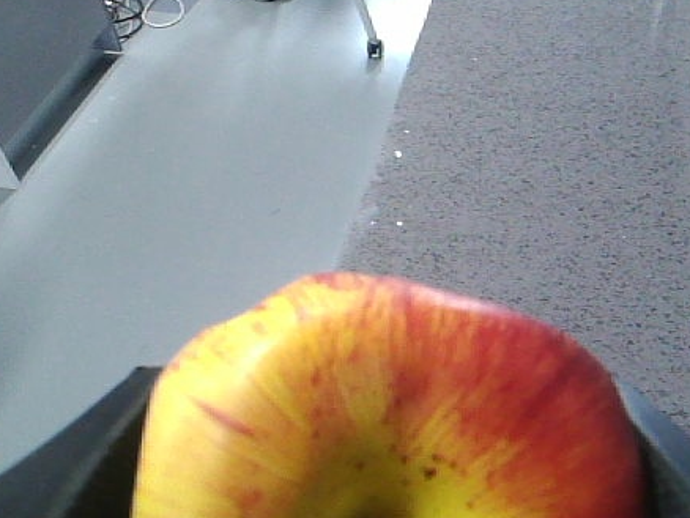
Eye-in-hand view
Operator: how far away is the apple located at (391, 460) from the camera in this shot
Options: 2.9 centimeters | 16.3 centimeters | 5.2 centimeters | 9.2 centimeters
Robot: 9.2 centimeters
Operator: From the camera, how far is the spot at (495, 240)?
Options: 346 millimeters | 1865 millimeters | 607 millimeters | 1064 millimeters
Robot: 607 millimeters
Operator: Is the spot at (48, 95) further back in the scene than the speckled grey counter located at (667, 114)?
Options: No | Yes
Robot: Yes
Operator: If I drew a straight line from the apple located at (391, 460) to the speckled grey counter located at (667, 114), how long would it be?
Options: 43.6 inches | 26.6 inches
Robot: 26.6 inches
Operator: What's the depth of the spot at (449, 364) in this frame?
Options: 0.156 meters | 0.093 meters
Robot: 0.093 meters
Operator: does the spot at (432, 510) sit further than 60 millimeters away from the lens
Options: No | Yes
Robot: Yes
